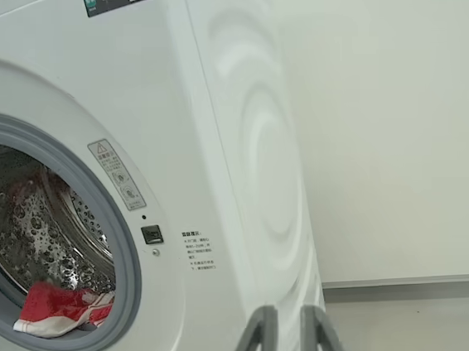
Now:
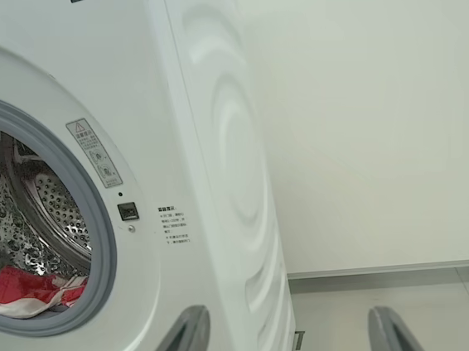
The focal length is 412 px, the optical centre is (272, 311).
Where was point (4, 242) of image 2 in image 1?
[39, 253]
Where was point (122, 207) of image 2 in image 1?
[145, 230]
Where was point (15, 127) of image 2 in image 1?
[37, 148]
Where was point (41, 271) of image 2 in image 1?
[75, 282]
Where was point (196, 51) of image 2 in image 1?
[225, 62]
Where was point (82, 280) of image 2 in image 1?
[110, 298]
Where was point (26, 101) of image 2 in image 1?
[47, 121]
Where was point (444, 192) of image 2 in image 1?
out of view
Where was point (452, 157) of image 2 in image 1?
out of view
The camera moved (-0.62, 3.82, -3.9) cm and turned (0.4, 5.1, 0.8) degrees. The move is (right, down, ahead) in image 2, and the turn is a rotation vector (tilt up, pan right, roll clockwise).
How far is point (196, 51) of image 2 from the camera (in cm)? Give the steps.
Same point in image 1: (225, 62)
Lens distortion: small
With the camera's turn undone = (225, 62) rotated by (-0.4, -5.1, -0.8) degrees = (184, 63)
Disparity in x = 184 - 196 = -12 px
Pixels from centre = 184 - 272 = -88 px
Depth = (focal length * move right - pixels from centre * move ahead) / disparity = (412 * (-0.62) - (-88) * (-3.9)) / (-12) = (-255.44 - 343.2) / (-12) = -598.64 / (-12) = 49.9 cm
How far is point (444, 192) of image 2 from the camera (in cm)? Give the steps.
Same point in image 1: out of view, so can't triangulate
Estimated depth ≈ 106.1 cm
